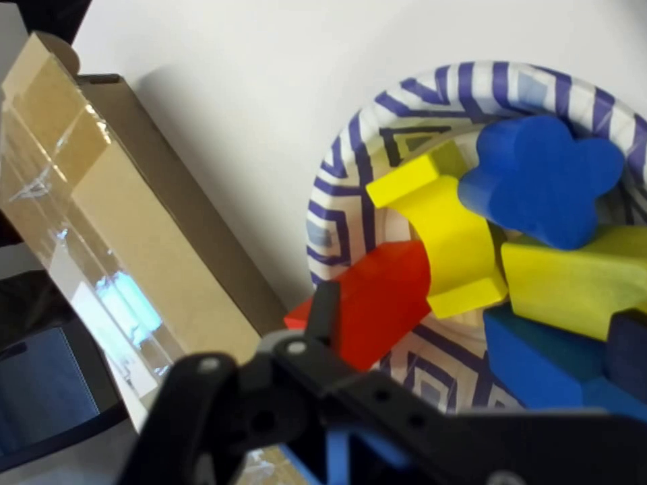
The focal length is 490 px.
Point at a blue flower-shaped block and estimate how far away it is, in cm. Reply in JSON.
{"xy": [547, 175], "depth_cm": 15.1}
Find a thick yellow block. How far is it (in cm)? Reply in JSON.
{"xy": [570, 286], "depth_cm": 15.7}
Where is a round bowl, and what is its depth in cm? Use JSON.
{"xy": [342, 175], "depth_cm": 18.8}
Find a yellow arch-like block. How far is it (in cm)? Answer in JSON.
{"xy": [459, 236], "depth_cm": 18.7}
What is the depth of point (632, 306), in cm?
14.4
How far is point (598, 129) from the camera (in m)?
0.152
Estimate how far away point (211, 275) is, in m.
0.228
